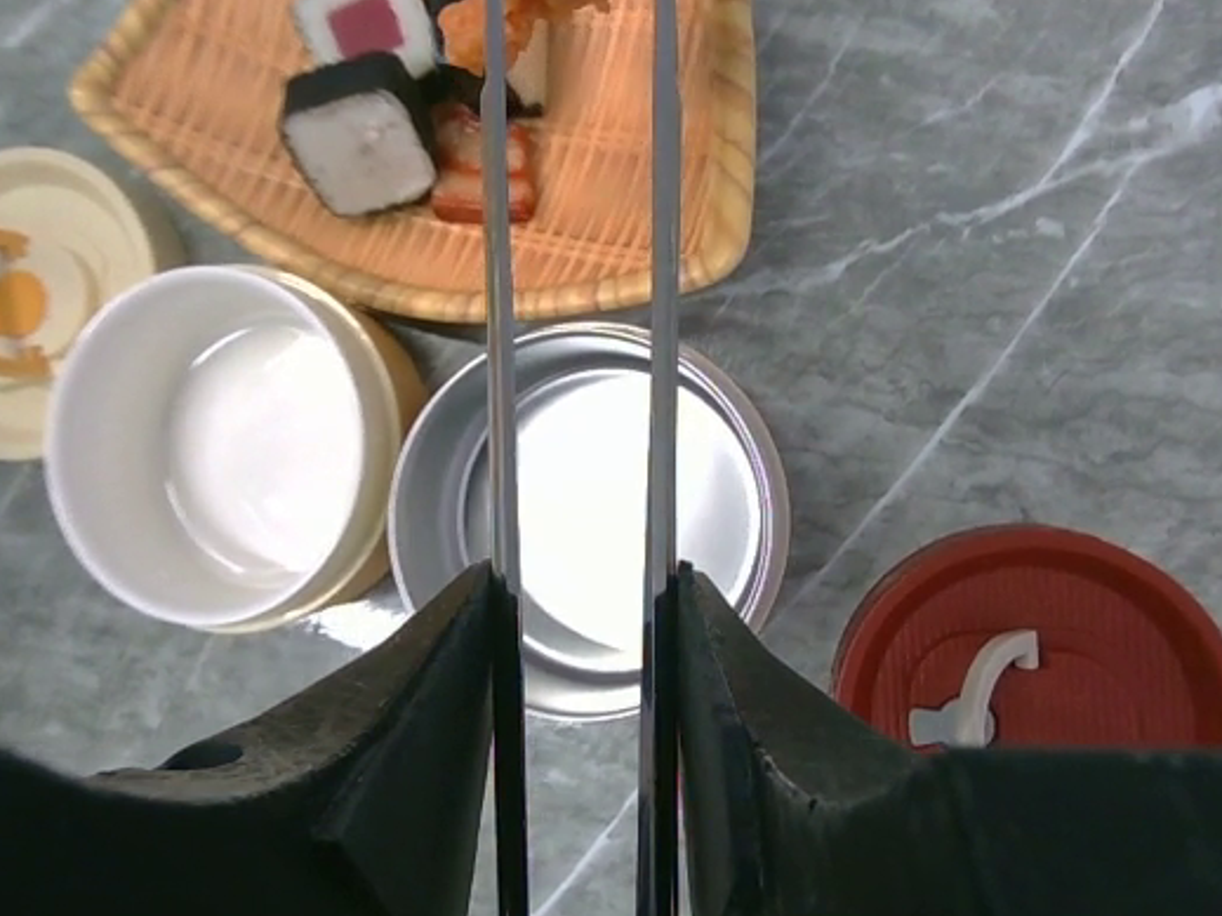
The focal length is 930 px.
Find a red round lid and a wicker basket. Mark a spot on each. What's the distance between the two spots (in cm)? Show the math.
Red round lid: at (1011, 634), depth ~ 26.6 cm
Wicker basket: at (180, 90), depth ~ 31.3 cm
Gap in the image plane ~ 31.7 cm
Depth gap = 31.3 - 26.6 = 4.7 cm
Straight-line distance = sqrt(gap in the image plane**2 + depth gap**2) = sqrt(31.7**2 + 4.7**2) = 32.0 cm
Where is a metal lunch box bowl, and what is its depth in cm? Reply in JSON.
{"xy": [582, 373], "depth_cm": 30.1}
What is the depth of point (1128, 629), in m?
0.269
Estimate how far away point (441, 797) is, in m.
0.110
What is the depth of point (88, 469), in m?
0.295
